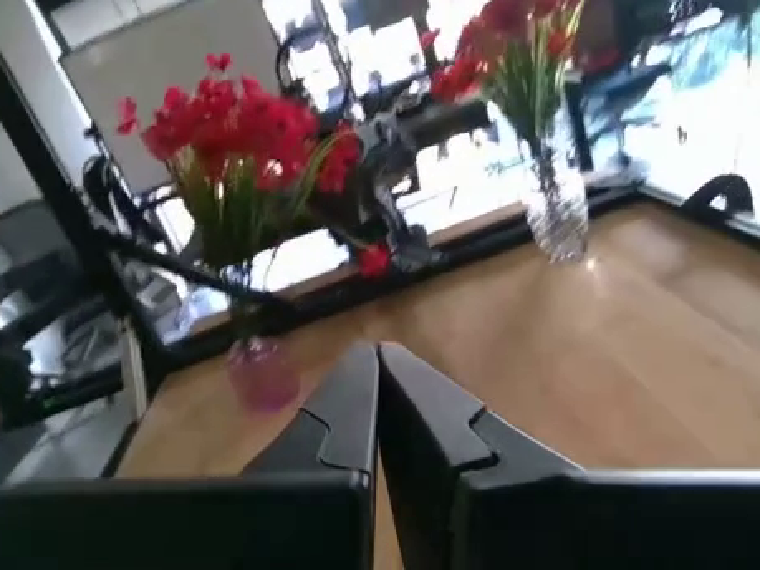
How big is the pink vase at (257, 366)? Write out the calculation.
Real size ≈ 8.8 cm
Endpoints: (243, 340), (281, 408)
Size in pixels = √((281 - 243)² + (408 - 340)²) = 78 px
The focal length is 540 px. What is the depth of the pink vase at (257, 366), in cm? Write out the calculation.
Depth = focal length · real size / size in pixels = 540 · 8.8 / 78 = 60.9 cm
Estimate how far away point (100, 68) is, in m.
3.090
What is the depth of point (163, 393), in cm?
75.8
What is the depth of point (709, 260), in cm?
54.8
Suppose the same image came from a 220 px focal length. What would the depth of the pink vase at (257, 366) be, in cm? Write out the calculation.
Depth = focal length · real size / size in pixels = 220 · 8.8 / 78 = 24.8 cm
